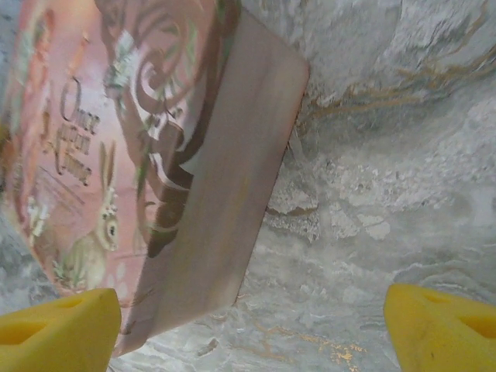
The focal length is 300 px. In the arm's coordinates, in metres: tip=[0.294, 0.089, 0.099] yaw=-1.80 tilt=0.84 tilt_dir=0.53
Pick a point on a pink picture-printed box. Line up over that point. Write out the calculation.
Pink picture-printed box: at (149, 114)
Where the gripper would land: (350, 267)
Offset right in the picture ≈ -0.054 m
Offset up in the picture ≈ 0.074 m
Picture right, in the arm's axes = (cos(yaw), sin(yaw)) = (cos(-1.80), sin(-1.80)) = (-0.227, -0.974)
Picture up, in the arm's axes = (-sin(yaw), cos(yaw)) = (0.974, -0.227)
Move = offset right × picture right + offset up × picture up = -0.054 × (-0.227, -0.974) + 0.074 × (0.974, -0.227) = (0.084, 0.036) m
New position = tip + move = (0.294, 0.089) + (0.084, 0.036) = (0.378, 0.125) m
Length of the move = √(0.084² + 0.036²) = 0.091 m
Lined up already (within 0.02 m)? 0.091 ≥ 0.02, so no
